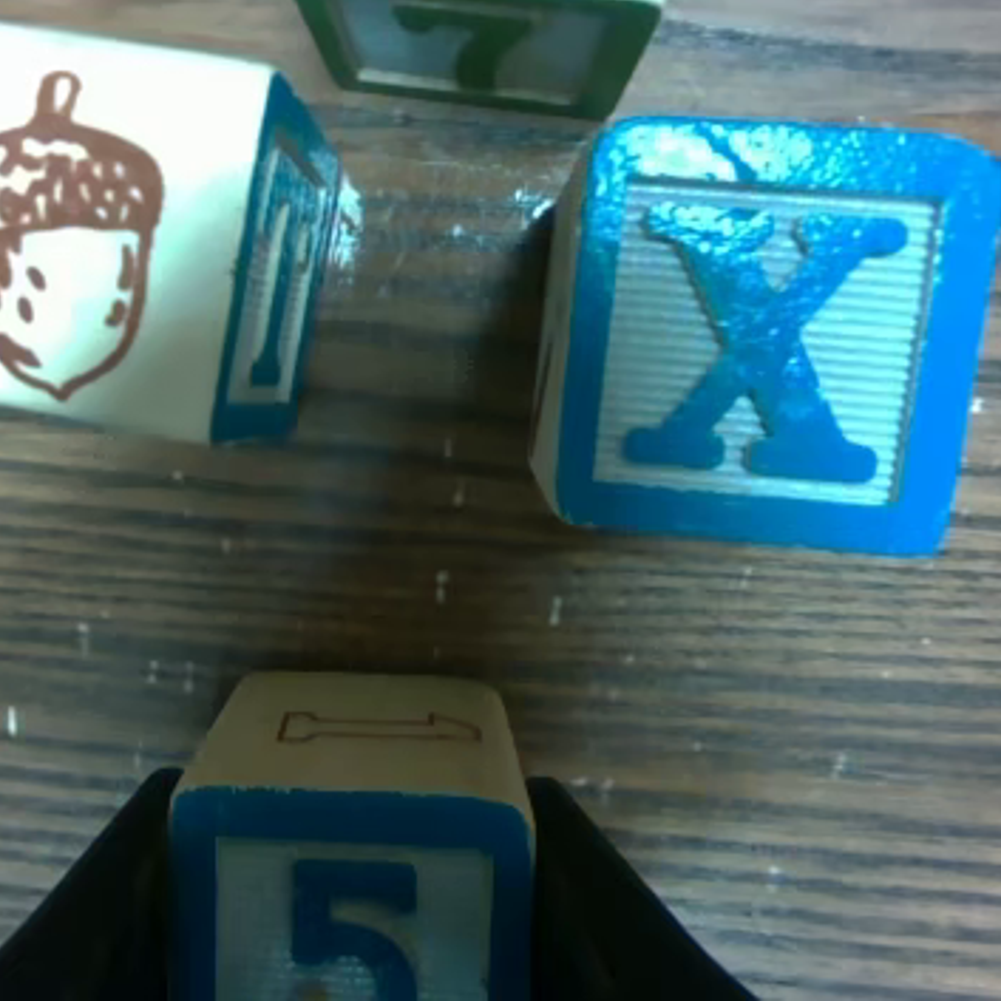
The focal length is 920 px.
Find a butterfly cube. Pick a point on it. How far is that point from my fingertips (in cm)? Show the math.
Where the fingertips would meet: at (378, 825), depth ≈ 9.5 cm
Butterfly cube: at (347, 818), depth ≈ 7.4 cm
Ahead = object depth − fingertip depth = 7.4 − 9.5 = -2.1 cm
Right of the fingertips ≈ -0.2 cm
Down from the fingertips ≈ -0.8 cm
Distance = √(ahead² + right² + down²) = √((-2.1)² + (-0.2)² + (-0.8)²) = 2.3 cm
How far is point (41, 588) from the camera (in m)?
0.107
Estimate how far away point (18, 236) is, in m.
0.072
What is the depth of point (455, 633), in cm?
10.4
